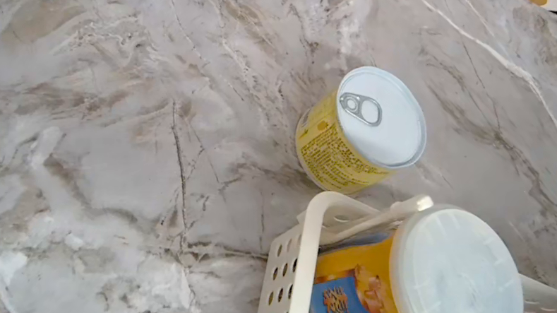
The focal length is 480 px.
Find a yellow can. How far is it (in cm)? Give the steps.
Position in the image: (363, 132)
Endpoints: (299, 159), (416, 100)
Apparent span = √((416 - 299)² + (159 - 100)²) = 131 px
Physical span ≈ 9.5 cm
Distance from the camera = focal length × physical span / apparent span = 480 × 9.5 / 131 = 34.8 cm
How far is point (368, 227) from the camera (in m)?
0.246
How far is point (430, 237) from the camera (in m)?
0.207
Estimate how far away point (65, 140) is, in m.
0.317
